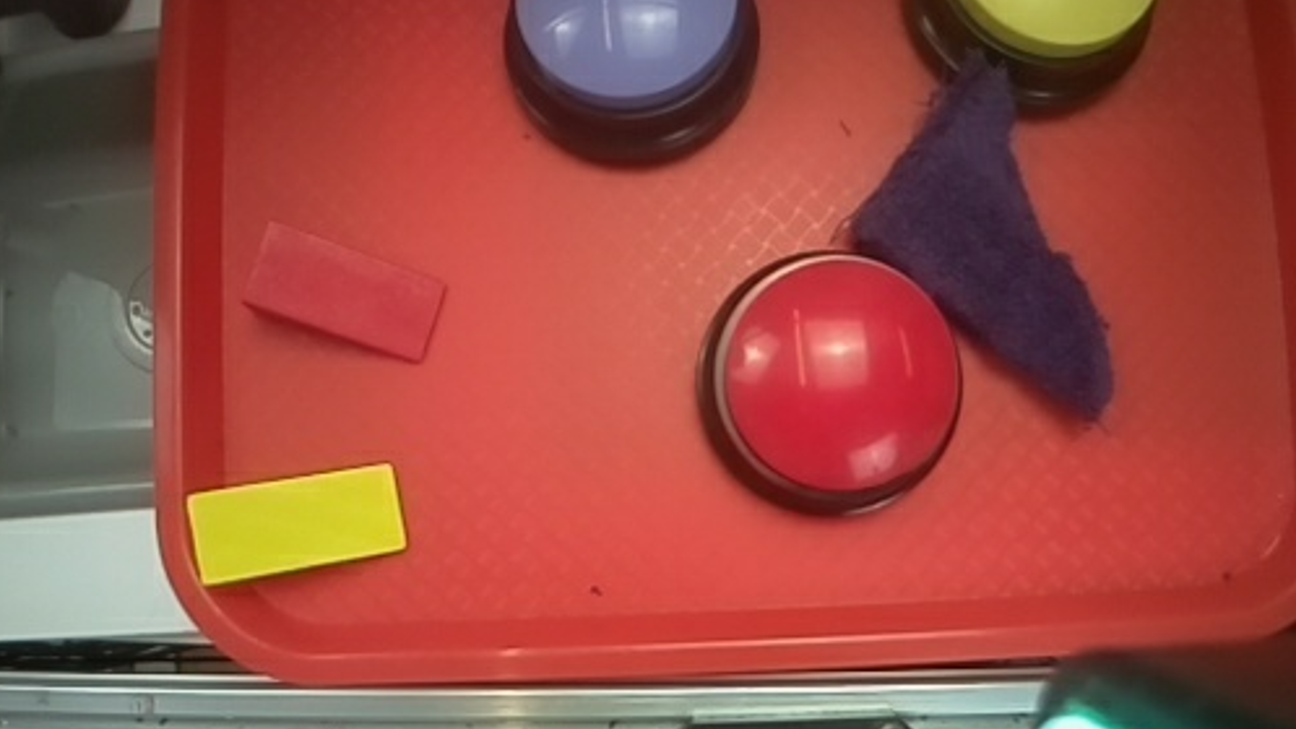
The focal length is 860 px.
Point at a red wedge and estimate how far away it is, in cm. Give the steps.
Position in the image: (342, 290)
Endpoints: (255, 263), (435, 325)
Size in pixels = √((435 − 255)² + (325 − 263)²) = 190 px
Real size ≈ 6.1 cm
Distance = focal length × real size ÷ size in pixels = 860 × 6.1 ÷ 190 = 27.6 cm
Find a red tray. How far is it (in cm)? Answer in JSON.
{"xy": [1276, 368], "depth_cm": 29.6}
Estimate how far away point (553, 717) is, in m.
0.281
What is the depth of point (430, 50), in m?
0.299
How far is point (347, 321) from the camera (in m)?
0.285
